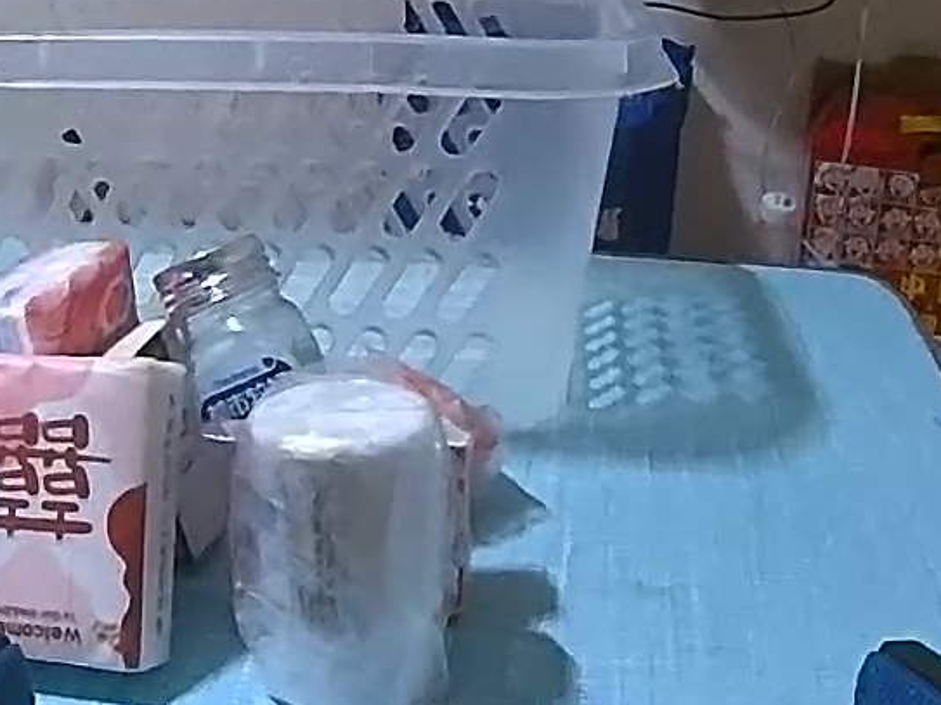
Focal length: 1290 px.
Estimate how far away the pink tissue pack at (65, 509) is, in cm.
28.3
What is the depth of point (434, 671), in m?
0.265
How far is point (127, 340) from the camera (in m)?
0.322
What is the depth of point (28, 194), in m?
0.364
